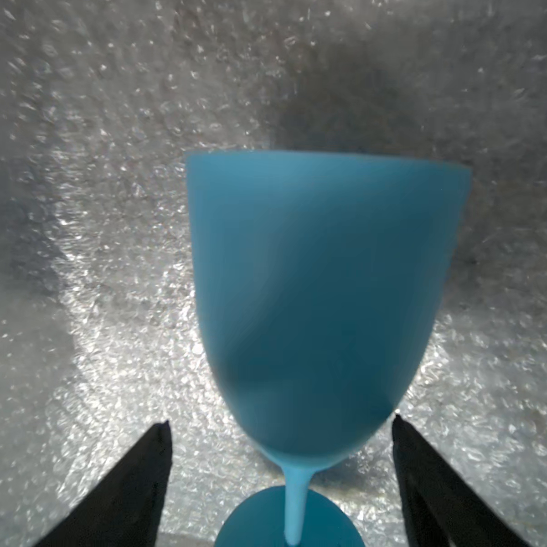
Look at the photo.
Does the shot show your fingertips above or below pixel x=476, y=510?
The fingertips appear above pixel x=476, y=510 in the shot.
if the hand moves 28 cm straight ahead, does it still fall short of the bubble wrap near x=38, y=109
no
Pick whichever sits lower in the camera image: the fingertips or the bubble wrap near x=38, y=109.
The fingertips are lower in the camera image.
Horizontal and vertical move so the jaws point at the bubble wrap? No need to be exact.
Shift 14 cm to the left and 9 cm up.
